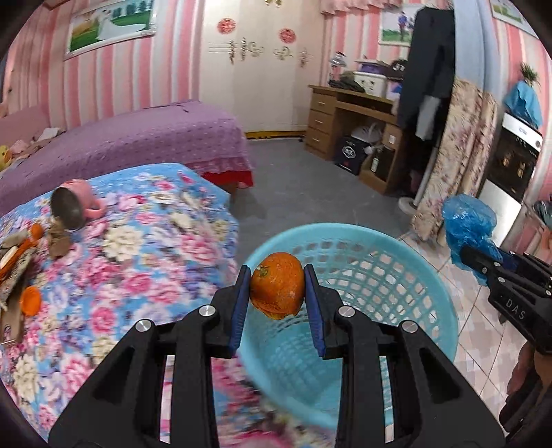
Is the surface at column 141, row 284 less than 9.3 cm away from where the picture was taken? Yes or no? no
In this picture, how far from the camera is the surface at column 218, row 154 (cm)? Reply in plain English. The distance between the lens and the surface at column 218, row 154 is 97.8 cm.
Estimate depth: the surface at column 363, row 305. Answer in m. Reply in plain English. The camera sees the surface at column 363, row 305 at a depth of 0.316 m.
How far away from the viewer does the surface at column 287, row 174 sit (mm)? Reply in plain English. The camera is separated from the surface at column 287, row 174 by 1658 mm.
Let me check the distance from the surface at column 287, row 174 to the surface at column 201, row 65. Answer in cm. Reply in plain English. The real-world distance between the surface at column 287, row 174 and the surface at column 201, row 65 is approximately 152.0 cm.
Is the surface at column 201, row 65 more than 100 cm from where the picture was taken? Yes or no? yes
